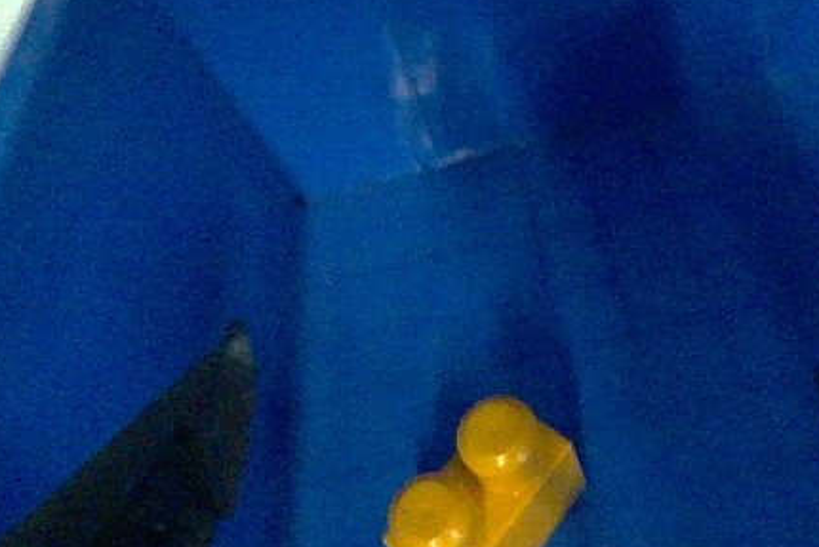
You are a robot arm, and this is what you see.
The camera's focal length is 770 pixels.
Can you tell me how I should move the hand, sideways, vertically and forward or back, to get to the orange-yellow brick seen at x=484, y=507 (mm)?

0 mm left, 137 mm down, 86 mm forward

